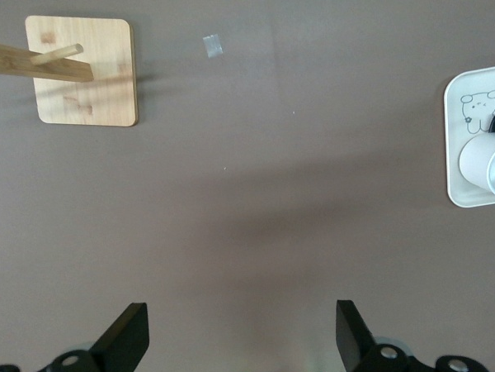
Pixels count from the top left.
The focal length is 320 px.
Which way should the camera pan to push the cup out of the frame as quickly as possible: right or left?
Left.
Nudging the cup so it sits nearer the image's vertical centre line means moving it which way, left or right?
Left.
